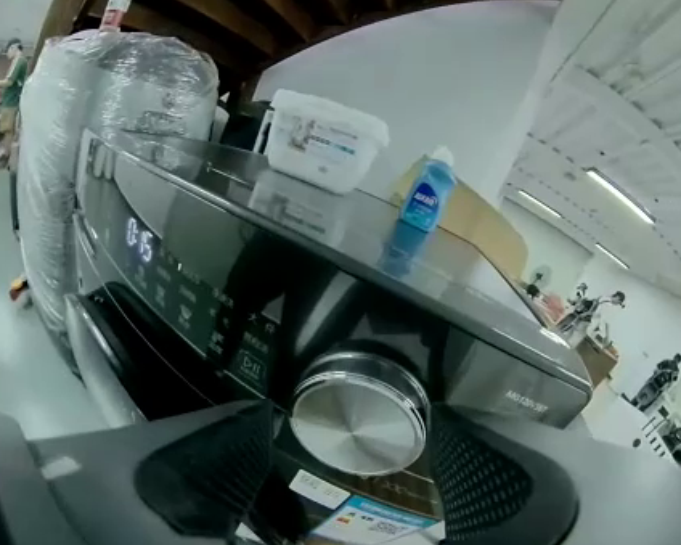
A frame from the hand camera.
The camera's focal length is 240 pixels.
nearer the camera? the blue bottle located at (424, 198) or the point at (342, 444)
Format: JSON
Answer: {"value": "point at (342, 444)"}
The point at (437, 145) from the point at (408, 372), distance (mm)? Format: JSON
Answer: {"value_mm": 1555}
Is the white box located at (326, 143) out past 400 millimeters from the camera? Format: JSON
Answer: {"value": false}
what's the real distance the point at (490, 431) to the blue bottle located at (424, 198)
Report lengths in mm. Format: JSON
Answer: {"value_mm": 291}
Of the point at (490, 431) and the point at (408, 372), which sits deeper in the scene? Format: JSON
Answer: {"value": "point at (408, 372)"}
Can you tell if the point at (203, 352) is closer to the camera than the point at (495, 164)? Format: JSON
Answer: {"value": true}
